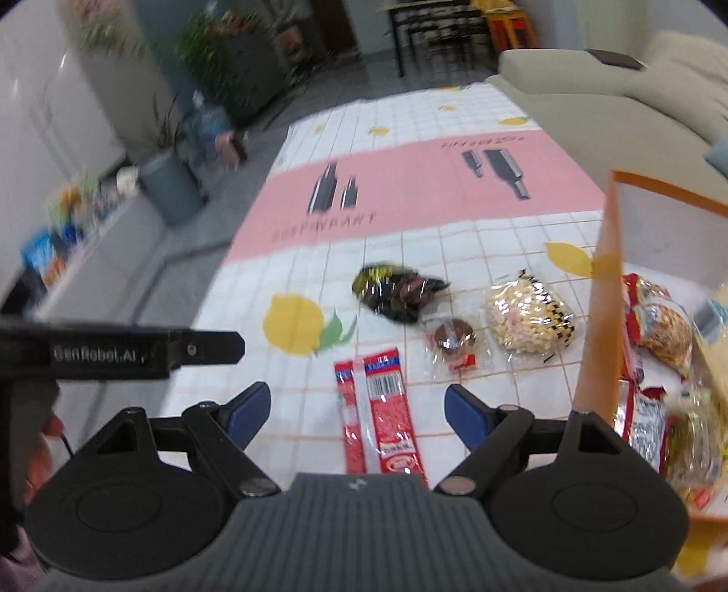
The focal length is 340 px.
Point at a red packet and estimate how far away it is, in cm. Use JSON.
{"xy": [380, 442], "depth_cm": 25.6}
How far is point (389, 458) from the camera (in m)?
0.247
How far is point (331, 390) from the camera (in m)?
0.309
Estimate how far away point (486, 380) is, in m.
0.274
